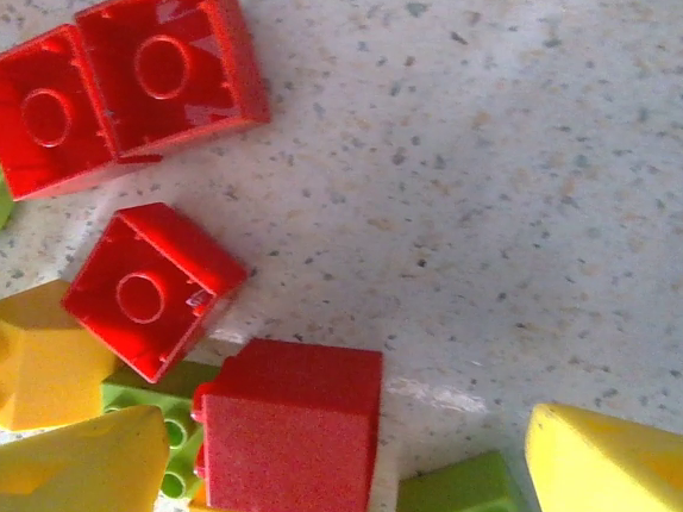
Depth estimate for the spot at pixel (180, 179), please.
about 5.0in

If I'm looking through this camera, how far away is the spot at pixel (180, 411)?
about 4.8in

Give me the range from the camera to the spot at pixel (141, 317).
about 4.5in

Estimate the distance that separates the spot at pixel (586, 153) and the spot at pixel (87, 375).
about 5.5in

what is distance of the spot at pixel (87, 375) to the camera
about 5.0in

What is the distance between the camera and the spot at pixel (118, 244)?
about 4.4in

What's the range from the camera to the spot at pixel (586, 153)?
about 4.3in

